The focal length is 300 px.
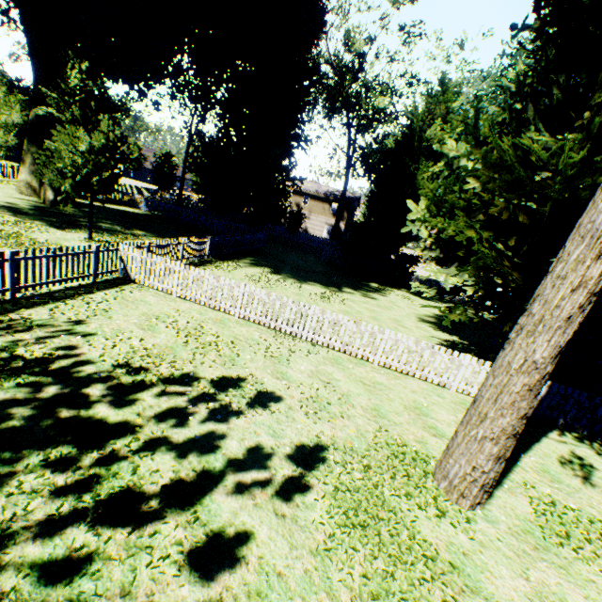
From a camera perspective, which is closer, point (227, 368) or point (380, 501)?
point (380, 501)

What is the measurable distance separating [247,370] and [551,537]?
6632mm

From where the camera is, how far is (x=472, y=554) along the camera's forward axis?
4570mm

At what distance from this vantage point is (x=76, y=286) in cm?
978

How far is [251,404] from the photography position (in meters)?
6.47

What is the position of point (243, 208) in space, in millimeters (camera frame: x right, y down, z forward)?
(-5369, -8600, 27938)

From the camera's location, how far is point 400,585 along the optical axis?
153 inches

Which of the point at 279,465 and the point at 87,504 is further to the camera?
the point at 279,465

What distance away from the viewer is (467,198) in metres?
10.9

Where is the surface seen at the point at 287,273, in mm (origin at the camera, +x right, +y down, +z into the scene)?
(-882, -1795, 19469)

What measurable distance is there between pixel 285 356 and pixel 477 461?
5.28m

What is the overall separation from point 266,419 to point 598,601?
5.70 metres

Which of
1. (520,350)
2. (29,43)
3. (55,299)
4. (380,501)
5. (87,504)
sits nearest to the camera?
(87,504)

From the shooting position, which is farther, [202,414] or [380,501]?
[202,414]

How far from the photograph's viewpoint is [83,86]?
12555 mm

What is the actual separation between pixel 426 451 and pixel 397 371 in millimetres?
3583

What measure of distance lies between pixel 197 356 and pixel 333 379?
12.2ft

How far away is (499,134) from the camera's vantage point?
420 inches

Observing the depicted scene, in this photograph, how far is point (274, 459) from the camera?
530cm

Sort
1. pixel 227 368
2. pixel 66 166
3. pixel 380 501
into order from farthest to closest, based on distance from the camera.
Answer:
pixel 66 166
pixel 227 368
pixel 380 501

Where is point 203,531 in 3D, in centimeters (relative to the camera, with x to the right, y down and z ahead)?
(-126, 298, 389)

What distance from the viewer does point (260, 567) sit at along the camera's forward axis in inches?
146

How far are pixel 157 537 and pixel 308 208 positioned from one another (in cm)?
5207
